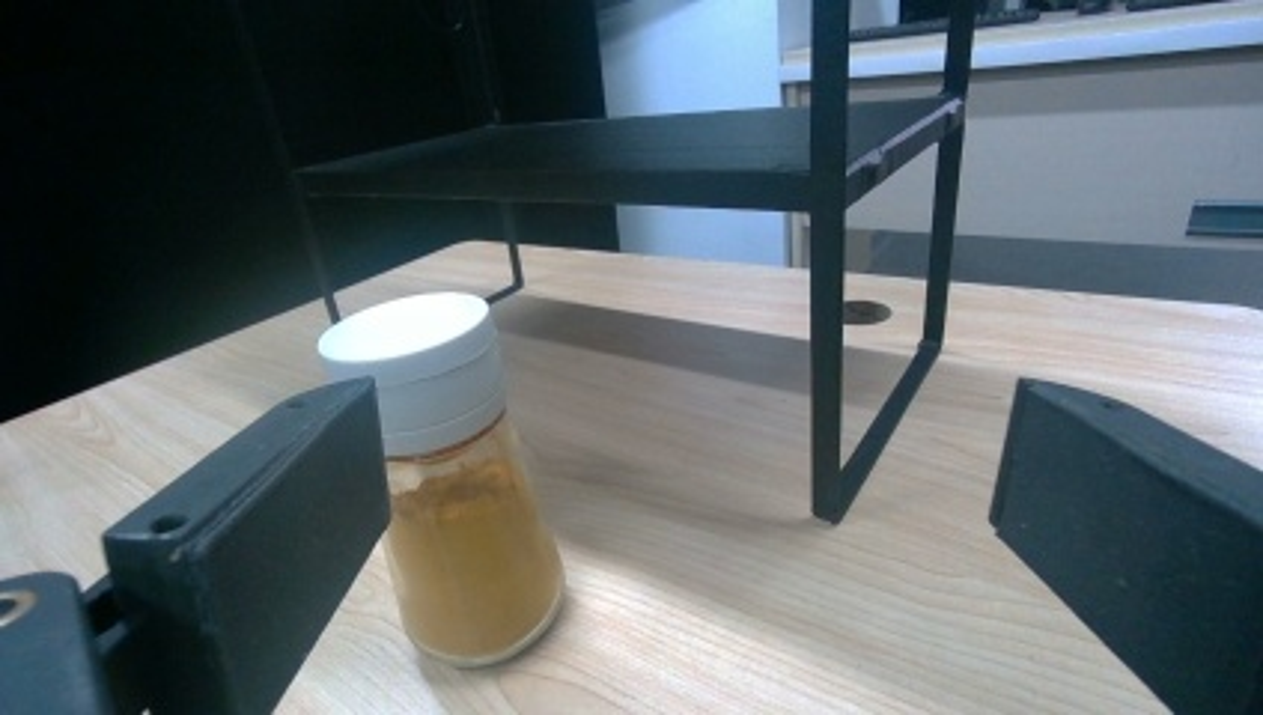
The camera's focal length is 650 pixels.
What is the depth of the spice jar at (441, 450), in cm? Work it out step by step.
Actual size: about 15.8 cm
Opposite edges: (396, 303), (504, 656)
Size in the image = sqrt((504 - 396)^2 + (656 - 303)^2) = 369 px
Distance from the camera = focal length * actual size / size in the image = 650 * 15.8 / 369 = 27.8 cm
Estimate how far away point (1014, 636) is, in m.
0.265
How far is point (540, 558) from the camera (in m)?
0.288
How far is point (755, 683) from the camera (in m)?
0.261
